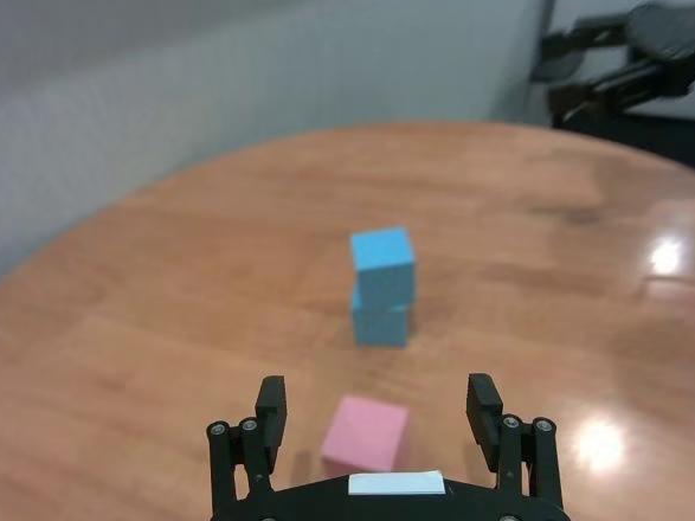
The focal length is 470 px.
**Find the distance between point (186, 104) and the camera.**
19.0 inches

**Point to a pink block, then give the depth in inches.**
(365, 435), 7.4 inches

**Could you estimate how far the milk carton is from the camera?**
I can't tell, because I don't see any milk carton.

